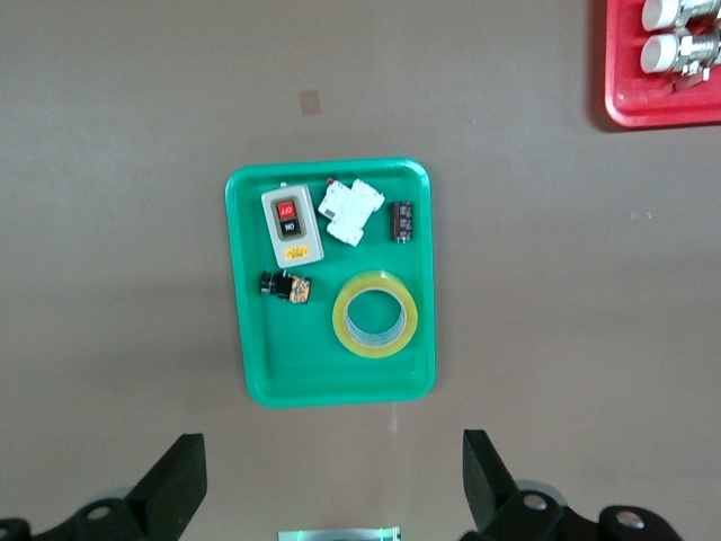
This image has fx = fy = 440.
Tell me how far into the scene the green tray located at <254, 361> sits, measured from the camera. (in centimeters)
About 60.7 centimeters.

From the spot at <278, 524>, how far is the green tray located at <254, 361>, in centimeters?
Straight line: 29.0 centimeters.

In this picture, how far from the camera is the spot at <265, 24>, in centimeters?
It's 54.6 centimeters away.

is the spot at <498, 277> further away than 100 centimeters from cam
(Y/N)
N

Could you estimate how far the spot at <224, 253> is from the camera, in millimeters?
I'd estimate 603 millimeters.

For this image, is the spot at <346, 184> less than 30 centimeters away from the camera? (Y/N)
N

